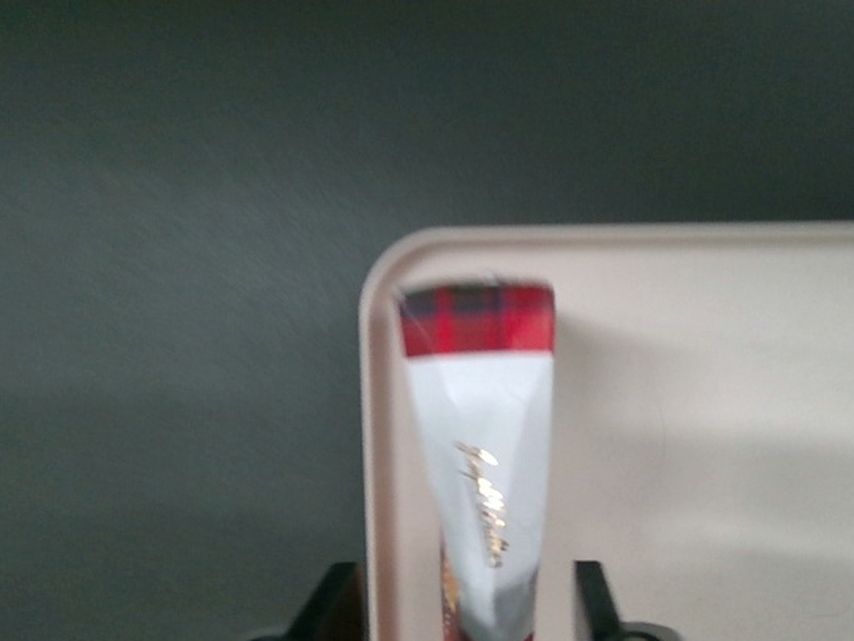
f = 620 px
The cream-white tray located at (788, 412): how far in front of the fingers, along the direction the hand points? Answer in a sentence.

Only counting the approach direction, the cream-white tray located at (788, 412) is forward of the fingertip plane by 0.096 m.

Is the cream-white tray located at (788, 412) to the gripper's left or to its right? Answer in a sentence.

From the hand's current position, the cream-white tray located at (788, 412) is to the right.

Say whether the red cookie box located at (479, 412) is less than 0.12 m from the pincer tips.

yep

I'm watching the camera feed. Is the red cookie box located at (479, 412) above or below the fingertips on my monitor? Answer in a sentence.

In the photo, the red cookie box located at (479, 412) is above the fingertips.

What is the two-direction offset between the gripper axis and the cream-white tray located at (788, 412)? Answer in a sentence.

It's 0.130 m to the right and 0.027 m up in the gripper's frame.

